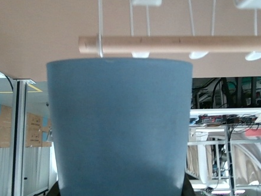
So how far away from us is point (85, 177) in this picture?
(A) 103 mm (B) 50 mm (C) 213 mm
(A)
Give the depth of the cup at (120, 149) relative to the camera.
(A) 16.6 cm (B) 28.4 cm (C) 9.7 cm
(C)
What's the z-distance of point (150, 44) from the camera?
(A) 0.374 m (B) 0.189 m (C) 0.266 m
(B)
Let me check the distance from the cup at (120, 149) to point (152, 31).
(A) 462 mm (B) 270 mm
(A)
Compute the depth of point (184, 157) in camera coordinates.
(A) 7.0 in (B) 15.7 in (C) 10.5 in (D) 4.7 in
(D)
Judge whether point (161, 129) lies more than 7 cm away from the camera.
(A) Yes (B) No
(A)
